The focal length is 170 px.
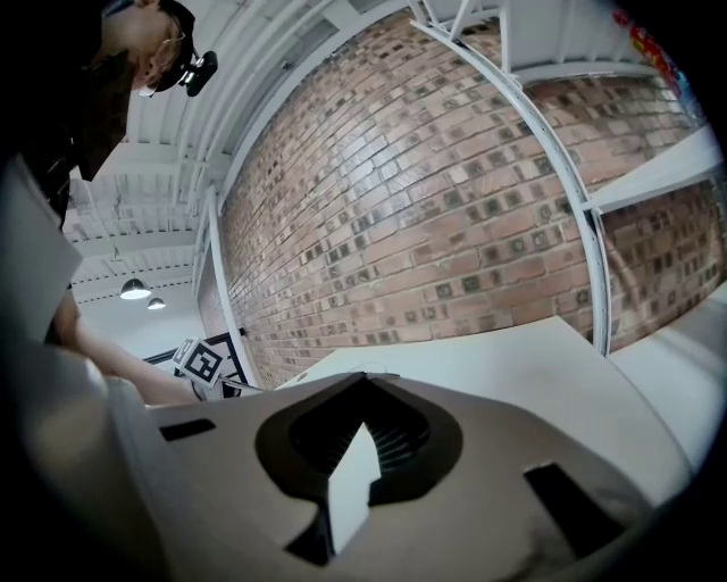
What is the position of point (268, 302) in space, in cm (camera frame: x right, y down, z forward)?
(-66.5, 10.7, 109.7)

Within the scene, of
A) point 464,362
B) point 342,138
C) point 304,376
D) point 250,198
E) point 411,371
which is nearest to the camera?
point 464,362

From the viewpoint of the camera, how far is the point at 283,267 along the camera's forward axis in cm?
92.4

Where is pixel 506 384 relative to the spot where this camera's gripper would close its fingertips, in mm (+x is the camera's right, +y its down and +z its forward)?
(247, 112, 112)

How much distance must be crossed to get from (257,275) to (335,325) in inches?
31.79

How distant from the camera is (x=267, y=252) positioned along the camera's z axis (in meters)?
1.006

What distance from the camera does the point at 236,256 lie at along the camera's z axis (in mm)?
1371

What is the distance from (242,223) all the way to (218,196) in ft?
2.793

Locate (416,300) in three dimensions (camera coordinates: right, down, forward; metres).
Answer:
(0.166, 0.042, 0.536)

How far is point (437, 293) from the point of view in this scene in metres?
0.494

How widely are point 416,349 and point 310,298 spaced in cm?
55.1

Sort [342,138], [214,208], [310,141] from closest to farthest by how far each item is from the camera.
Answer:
[342,138], [310,141], [214,208]

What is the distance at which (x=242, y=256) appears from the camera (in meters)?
1.278

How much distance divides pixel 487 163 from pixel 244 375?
225.5 centimetres

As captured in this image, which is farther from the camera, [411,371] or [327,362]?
[327,362]

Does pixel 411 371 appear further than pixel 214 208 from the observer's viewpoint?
No

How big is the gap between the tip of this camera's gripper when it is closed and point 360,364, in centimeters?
46.1

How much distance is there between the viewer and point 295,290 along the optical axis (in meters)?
0.886

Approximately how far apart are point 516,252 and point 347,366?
23.75 inches

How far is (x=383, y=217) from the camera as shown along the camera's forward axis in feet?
1.810

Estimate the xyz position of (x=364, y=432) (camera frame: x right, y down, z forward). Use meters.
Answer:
(-0.001, 0.240, 0.234)

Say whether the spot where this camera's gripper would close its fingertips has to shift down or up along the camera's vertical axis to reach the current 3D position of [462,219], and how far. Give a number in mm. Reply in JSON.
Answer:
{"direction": "up", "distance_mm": 241}

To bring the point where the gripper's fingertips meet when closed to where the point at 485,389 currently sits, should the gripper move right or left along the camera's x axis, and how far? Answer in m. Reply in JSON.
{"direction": "right", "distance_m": 0.216}

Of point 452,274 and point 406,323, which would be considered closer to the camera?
point 452,274

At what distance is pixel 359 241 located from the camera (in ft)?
2.029

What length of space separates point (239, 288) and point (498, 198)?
191.4cm

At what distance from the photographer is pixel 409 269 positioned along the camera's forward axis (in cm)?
53.3
